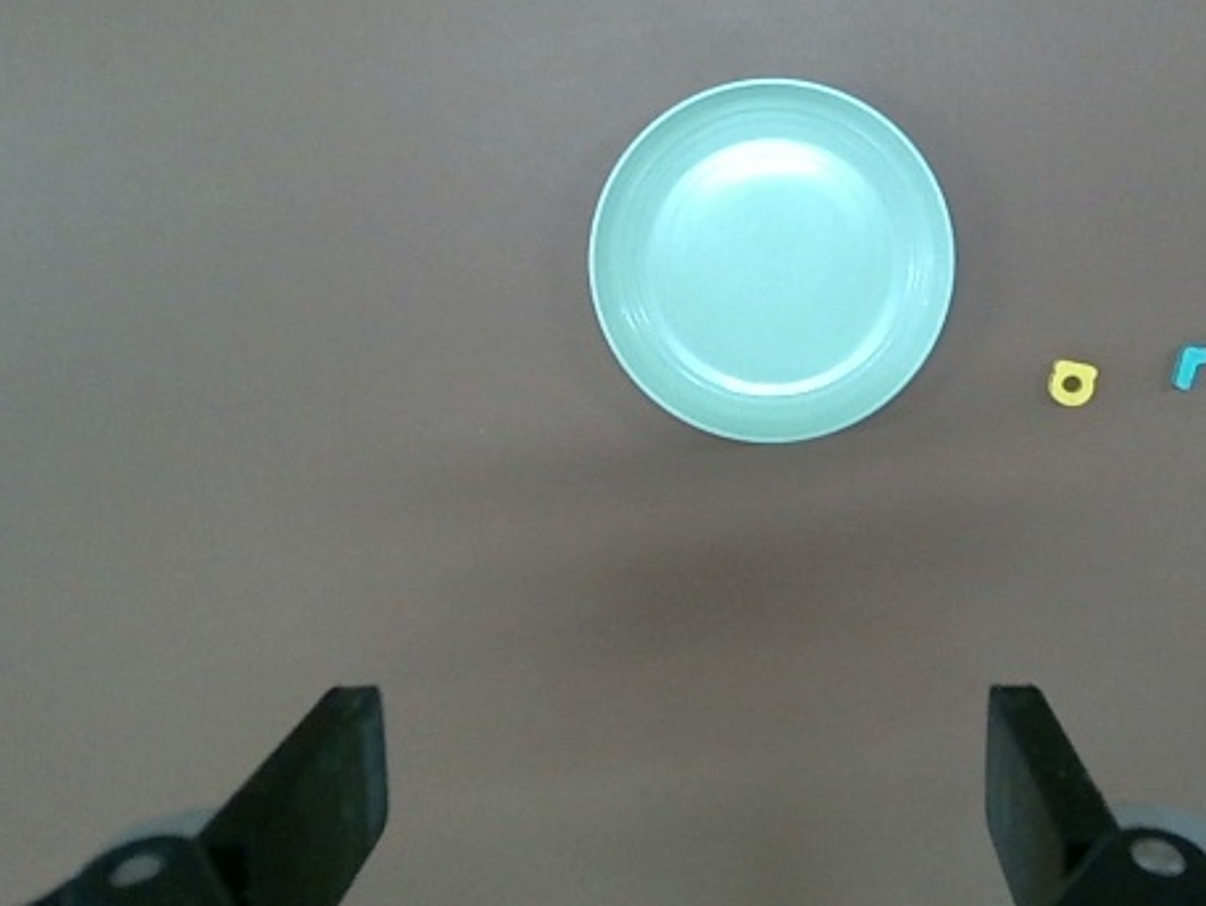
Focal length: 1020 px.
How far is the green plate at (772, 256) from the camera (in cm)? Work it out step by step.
Real size: about 19.6 cm
Opposite edges: (591, 260), (954, 260)
Apparent size = 954 - 591 = 363 px
Distance from the camera = focal length * real size / apparent size = 1020 * 19.6 / 363 = 55.1 cm
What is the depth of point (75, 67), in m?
0.56
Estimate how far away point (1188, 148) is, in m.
0.57
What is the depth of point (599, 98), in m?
0.57
